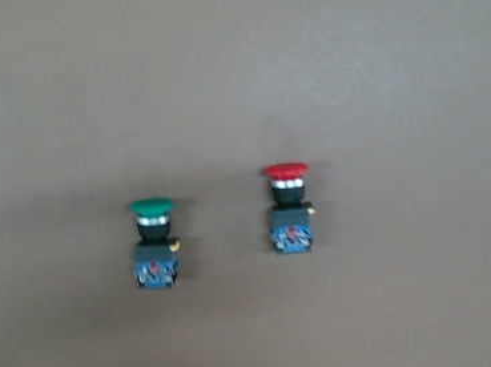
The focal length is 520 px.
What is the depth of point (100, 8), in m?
0.448
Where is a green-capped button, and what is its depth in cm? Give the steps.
Position in the image: (155, 208)
Endpoints: (132, 208), (173, 208)
Span in pixels = 173 - 132 = 41 px
Physical span ~ 3.6 cm
Distance = focal length * physical span / span in pixels = 520 * 3.6 / 41 = 45.7 cm
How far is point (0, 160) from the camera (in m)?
0.474
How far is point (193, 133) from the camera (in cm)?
47.0
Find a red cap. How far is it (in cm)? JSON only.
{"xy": [290, 169], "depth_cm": 45.3}
